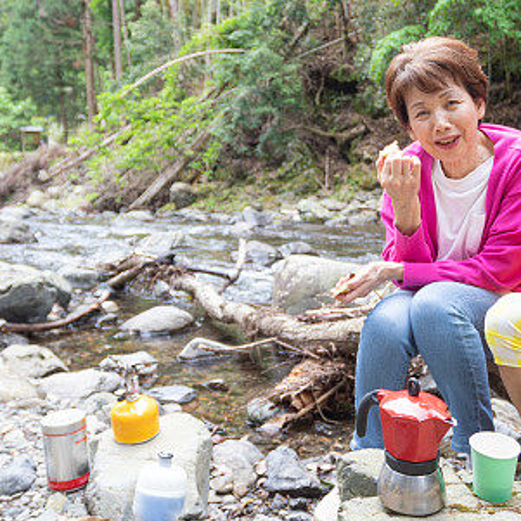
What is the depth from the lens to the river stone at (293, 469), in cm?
239.6
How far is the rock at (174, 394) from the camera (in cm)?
345.7
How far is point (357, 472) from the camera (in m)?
1.85
